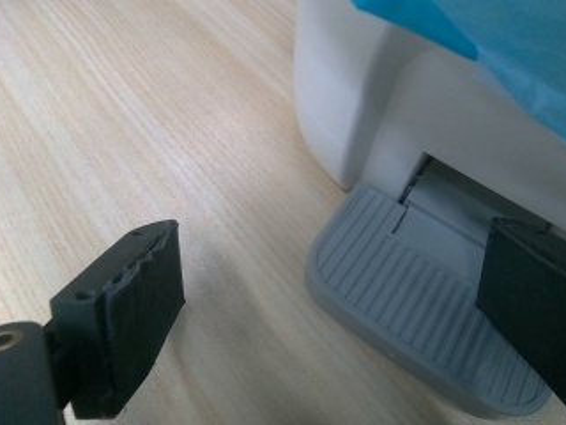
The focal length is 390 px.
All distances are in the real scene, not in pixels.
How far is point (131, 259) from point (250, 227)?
0.190 feet

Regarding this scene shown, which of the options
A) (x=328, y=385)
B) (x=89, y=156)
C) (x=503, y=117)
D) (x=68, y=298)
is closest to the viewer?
(x=68, y=298)

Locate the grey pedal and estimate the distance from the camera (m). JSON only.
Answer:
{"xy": [416, 285], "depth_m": 0.108}

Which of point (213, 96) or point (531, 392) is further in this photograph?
point (213, 96)

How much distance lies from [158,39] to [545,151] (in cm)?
15.6

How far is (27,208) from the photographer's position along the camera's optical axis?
123 mm

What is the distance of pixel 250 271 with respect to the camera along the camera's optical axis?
0.117m

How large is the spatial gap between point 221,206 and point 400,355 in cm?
7.0

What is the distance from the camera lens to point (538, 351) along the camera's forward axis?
0.243ft

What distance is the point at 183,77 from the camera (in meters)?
0.159

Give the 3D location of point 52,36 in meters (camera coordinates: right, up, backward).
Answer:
(-0.099, 0.076, -0.167)

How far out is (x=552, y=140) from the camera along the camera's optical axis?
0.078 meters

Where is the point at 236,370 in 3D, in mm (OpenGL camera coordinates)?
(-12, -42, -102)

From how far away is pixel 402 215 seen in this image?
12.0 cm

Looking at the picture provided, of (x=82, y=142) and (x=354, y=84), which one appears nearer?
(x=354, y=84)

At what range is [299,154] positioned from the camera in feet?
0.464

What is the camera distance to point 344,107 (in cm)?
10.6

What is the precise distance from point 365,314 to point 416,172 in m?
0.044
